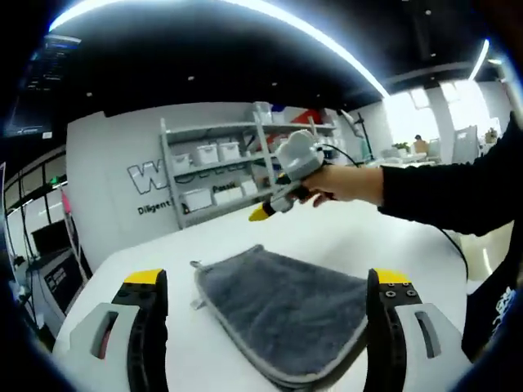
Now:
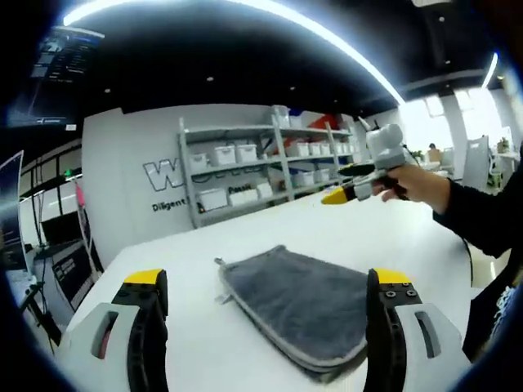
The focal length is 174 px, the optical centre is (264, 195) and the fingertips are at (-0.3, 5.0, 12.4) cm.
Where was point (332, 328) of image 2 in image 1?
[306, 338]
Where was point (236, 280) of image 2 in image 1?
[210, 284]
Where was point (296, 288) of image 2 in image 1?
[270, 292]
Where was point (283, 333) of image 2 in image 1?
[252, 344]
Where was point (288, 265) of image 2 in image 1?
[264, 266]
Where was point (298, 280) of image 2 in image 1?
[273, 283]
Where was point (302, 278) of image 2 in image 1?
[278, 281]
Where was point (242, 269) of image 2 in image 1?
[217, 271]
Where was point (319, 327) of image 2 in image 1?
[291, 337]
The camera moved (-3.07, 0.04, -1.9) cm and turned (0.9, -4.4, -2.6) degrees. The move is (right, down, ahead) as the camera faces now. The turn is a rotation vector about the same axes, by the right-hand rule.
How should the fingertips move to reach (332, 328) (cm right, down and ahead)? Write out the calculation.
In image 1: (306, 338)
Lens distortion: noticeable, but triangulation still works here
Corrected for the turn = (306, 338) rotated by (-0.9, 4.4, 2.6) degrees = (314, 348)
Shift in y = 348 − 328 = 20 px
Pixels from centre = 348 − 195 = 153 px
Depth = (focal length × move down − pixels from centre × move ahead) ÷ shift = (174 × 0.04 − 153 × (-1.9)) ÷ 20 = (6.96 − (-290.7)) ÷ 20 = 297.66 ÷ 20 = 14.9 cm
Right of the camera ≈ 8.1 cm
Down from the camera ≈ 15.8 cm
From the fingertips = (right, down, depth) − fingertips = (8.1, 15.8, 14.9) − (-0.3, 5.0, 12.4) = (8.4, 10.8, 2.5) cm
Between the fingers? no
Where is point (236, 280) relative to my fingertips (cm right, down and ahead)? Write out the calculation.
In image 1: (210, 284)
Lens distortion: too large to triangulate
Estimated depth ≈ 29.8 cm
Right of the camera ≈ -5.2 cm
Down from the camera ≈ 16.1 cm
From the fingertips = (right, down, depth) − fingertips = (-5.2, 16.1, 29.8) − (-0.3, 5.0, 12.4) = (-4.9, 11.1, 17.4) cm
Between the fingers? no
